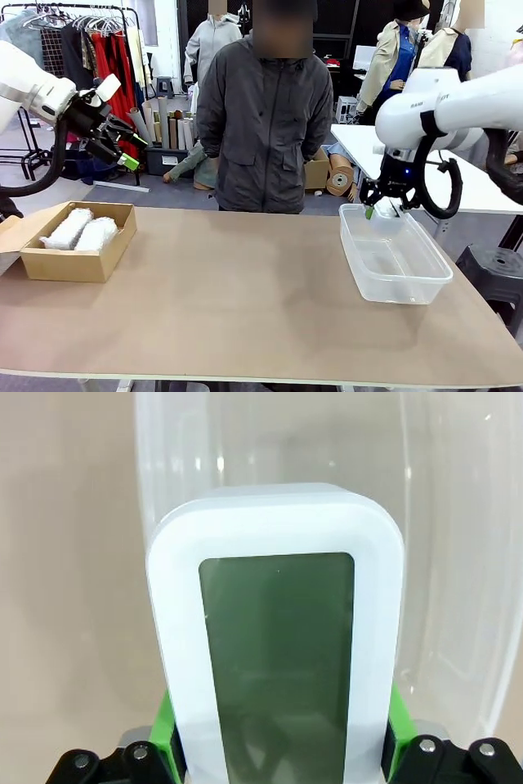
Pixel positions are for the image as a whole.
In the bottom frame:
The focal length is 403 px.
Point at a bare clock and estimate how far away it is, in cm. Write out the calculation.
Location: (278, 657)
Edge pixels: (163, 656), (395, 652)
Size in pixels = √((395 − 163)² + (656 − 652)²) = 232 px
Physical size ≈ 6.1 cm
Distance = focal length × physical size ÷ size in pixels = 403 × 6.1 ÷ 232 = 10.6 cm
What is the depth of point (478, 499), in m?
0.253
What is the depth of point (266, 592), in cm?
9.7
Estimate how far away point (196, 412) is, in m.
0.277
